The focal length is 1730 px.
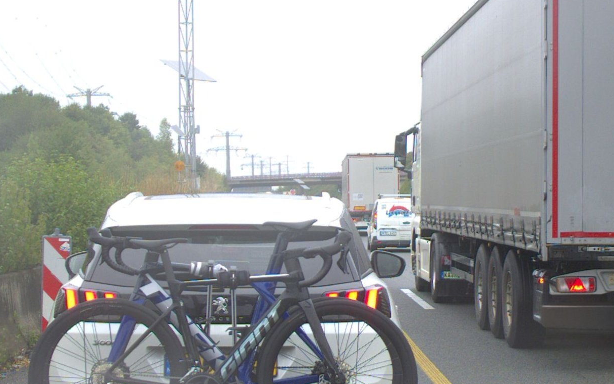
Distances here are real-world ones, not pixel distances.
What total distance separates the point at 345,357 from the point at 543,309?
990 centimetres

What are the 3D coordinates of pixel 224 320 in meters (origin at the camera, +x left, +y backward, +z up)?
(0.37, -7.70, -0.57)

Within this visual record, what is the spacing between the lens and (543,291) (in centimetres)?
1759

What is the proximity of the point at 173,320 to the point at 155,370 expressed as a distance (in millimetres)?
494

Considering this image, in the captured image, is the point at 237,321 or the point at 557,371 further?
the point at 557,371

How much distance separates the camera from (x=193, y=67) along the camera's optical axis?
63935 millimetres

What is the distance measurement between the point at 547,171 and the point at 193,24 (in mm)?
48959

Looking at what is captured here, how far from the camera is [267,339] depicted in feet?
23.3

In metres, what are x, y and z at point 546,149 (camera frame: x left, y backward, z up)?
(-2.24, -16.22, 0.40)

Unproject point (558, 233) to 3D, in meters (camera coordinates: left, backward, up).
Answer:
(-2.27, -15.56, -0.37)

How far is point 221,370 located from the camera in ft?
24.3

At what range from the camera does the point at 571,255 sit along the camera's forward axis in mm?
15106

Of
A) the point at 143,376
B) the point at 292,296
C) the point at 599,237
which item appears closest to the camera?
the point at 292,296

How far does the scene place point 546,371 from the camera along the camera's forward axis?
52.6ft

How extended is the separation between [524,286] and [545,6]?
129 inches

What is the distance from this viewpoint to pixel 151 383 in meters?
7.84

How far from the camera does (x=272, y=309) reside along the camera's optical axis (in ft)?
24.4

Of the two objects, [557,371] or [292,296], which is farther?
[557,371]

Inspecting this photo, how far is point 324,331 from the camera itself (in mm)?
7265

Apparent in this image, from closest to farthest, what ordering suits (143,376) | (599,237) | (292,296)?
(292,296) → (143,376) → (599,237)

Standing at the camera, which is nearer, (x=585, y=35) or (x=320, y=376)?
(x=320, y=376)

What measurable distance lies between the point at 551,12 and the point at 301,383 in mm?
8111

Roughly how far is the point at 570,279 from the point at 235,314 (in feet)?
26.3
